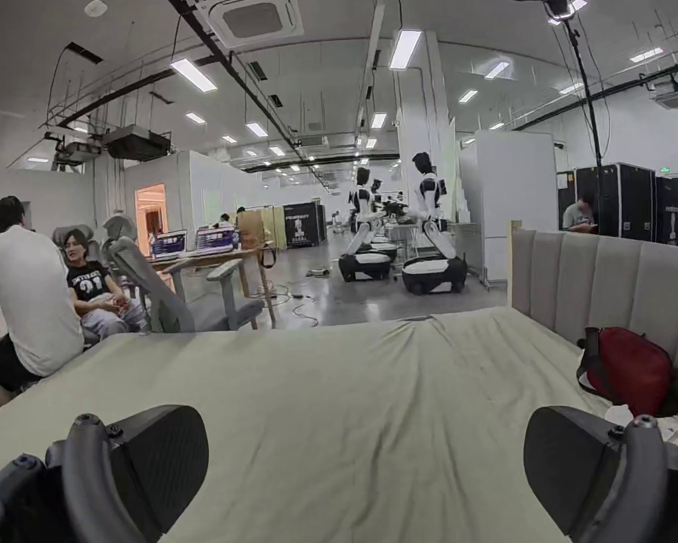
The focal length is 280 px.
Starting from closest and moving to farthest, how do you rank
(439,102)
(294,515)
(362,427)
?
(294,515) → (362,427) → (439,102)

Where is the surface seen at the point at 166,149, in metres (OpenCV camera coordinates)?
(-4.531, -3.081, 6.116)

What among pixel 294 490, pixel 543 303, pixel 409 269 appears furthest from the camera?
pixel 409 269

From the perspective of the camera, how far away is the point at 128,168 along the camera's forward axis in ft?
20.251

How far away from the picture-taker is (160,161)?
619.5 cm

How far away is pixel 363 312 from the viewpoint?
8.884 ft

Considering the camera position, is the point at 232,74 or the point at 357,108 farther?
the point at 357,108

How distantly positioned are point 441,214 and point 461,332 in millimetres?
2296

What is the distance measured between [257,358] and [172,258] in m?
1.528

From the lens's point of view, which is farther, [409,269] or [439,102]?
[439,102]

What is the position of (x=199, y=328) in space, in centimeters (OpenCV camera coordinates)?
(-68.1, 27.6, 127.0)

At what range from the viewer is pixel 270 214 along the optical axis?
761.9 centimetres

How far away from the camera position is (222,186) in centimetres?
756.3

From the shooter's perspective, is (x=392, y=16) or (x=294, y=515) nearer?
(x=294, y=515)

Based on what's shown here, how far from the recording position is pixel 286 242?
25.175 ft

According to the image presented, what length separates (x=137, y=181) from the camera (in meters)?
6.282

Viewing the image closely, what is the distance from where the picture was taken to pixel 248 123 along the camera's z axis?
646.4cm

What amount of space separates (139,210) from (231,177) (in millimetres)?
2798

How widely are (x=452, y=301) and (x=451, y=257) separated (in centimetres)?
54.5

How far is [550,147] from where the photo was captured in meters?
2.439

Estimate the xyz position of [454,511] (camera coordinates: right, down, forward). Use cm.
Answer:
(16.7, 37.7, 31.5)

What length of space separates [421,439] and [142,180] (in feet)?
27.657

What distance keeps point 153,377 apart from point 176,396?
194 millimetres
